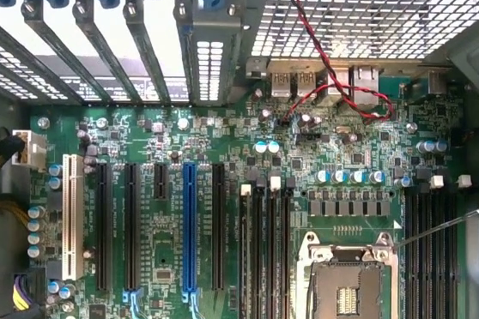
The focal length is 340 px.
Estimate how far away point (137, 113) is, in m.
0.246
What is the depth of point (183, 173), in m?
0.237
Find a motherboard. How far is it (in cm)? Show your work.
Location: (184, 222)
Edge pixels: (30, 243), (462, 240)
Span in pixels = sqrt((462 - 30)^2 + (243 - 240)^2) = 432 px
True span ≈ 31.6 cm
Distance = focal length * true span / span in pixels = 340 * 31.6 / 432 = 24.9 cm
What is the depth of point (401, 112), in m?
0.253
